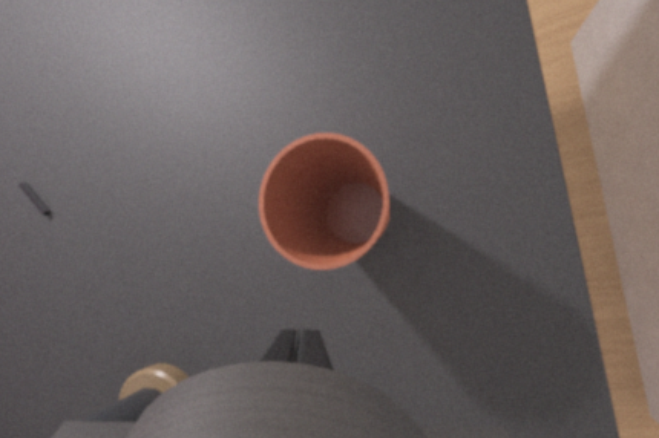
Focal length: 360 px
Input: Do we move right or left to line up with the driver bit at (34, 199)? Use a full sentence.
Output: From the hand's current position, the driver bit at (34, 199) is to the left.
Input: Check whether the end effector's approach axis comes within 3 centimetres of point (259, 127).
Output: no
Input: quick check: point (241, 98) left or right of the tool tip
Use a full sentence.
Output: With the gripper as reference, point (241, 98) sits to the left.
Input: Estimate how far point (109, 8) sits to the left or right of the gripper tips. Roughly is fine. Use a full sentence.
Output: The off-center distance of point (109, 8) from the gripper centerline is 23 centimetres to the left.
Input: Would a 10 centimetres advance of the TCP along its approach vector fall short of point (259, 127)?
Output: yes
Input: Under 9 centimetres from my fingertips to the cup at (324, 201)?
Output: no
